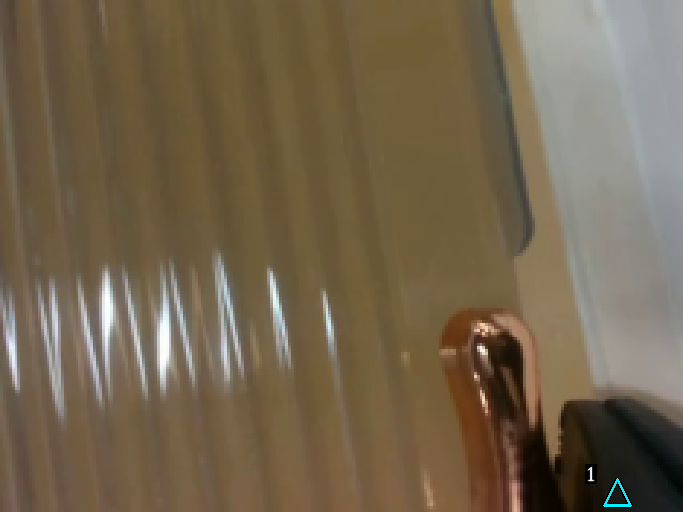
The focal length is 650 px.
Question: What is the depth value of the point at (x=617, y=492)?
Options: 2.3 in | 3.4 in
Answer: 3.4 in

